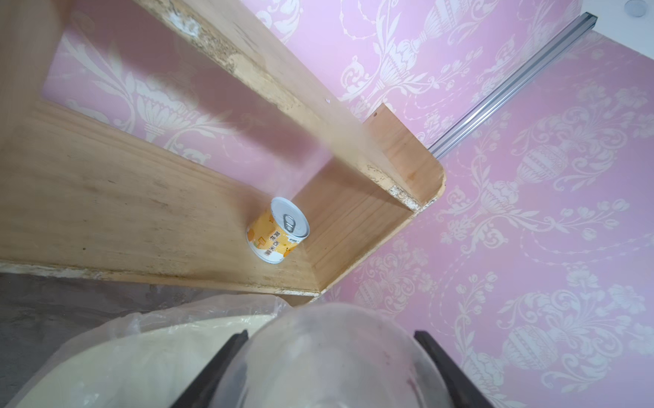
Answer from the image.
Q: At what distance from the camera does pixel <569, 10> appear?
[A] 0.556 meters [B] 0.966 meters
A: A
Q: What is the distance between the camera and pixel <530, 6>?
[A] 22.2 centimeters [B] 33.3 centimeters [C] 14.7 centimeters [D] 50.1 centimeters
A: D
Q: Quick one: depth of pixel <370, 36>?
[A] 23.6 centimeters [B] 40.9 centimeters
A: B
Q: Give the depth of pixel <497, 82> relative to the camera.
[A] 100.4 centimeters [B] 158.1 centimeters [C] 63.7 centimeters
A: C
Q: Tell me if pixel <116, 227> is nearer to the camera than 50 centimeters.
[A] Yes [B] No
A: A
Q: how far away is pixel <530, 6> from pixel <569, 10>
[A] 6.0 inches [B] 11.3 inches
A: A
